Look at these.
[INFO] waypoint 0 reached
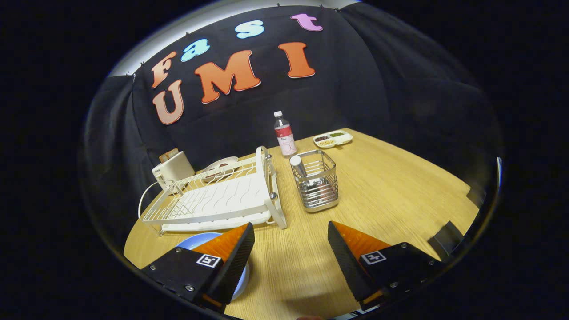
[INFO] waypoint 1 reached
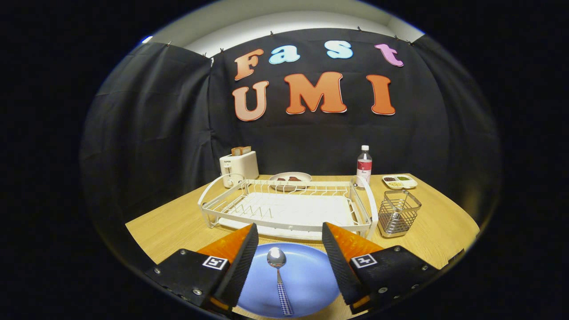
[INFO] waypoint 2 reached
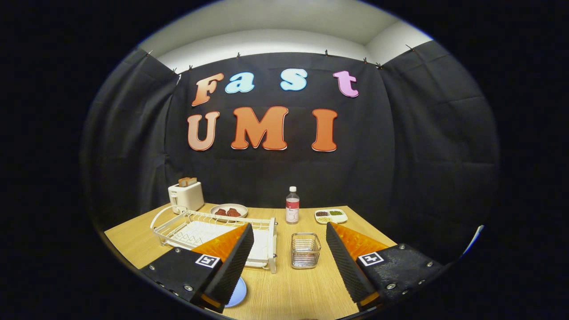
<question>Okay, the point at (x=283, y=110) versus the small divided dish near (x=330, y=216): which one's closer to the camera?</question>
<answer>the small divided dish near (x=330, y=216)</answer>
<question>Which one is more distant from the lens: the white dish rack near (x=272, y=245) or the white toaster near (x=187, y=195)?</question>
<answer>the white toaster</answer>
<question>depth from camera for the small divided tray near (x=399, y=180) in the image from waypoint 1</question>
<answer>20.6 inches</answer>
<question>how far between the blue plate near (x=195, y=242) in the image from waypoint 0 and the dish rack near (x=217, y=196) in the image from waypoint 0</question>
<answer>8.2 inches</answer>
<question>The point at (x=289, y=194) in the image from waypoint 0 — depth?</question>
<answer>13.6 inches</answer>
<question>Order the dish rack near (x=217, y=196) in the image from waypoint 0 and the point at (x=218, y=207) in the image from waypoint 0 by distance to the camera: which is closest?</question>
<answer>the point at (x=218, y=207) in the image from waypoint 0</answer>
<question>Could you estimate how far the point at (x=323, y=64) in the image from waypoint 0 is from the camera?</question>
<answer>23.7 inches</answer>
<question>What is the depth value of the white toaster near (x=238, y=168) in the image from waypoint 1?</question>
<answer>23.8 inches</answer>
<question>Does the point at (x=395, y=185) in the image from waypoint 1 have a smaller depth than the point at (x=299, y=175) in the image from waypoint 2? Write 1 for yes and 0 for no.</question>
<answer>1</answer>
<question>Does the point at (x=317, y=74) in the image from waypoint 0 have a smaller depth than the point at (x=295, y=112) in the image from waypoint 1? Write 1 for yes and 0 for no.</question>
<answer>1</answer>
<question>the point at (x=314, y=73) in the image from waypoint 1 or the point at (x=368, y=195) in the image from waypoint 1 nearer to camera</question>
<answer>the point at (x=368, y=195) in the image from waypoint 1</answer>
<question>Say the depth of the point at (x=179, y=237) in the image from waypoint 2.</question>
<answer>14.3 inches</answer>
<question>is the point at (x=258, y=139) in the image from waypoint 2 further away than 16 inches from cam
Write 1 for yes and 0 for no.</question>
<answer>1</answer>
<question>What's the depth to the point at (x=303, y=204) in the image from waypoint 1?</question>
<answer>17.9 inches</answer>
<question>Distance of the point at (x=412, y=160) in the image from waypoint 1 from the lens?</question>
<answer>25.9 inches</answer>
